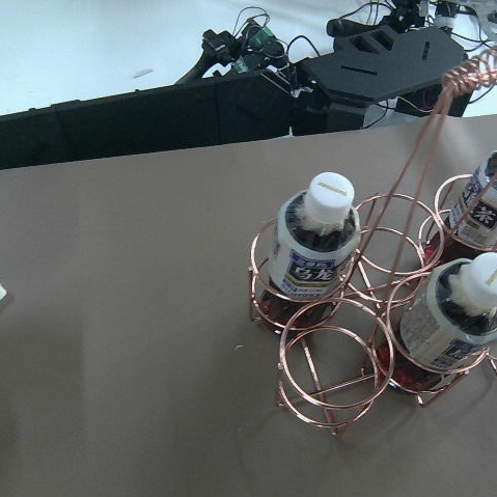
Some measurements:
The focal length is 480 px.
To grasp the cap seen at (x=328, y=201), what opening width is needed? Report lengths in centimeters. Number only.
3.1
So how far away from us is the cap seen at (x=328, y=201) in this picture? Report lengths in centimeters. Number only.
33.8
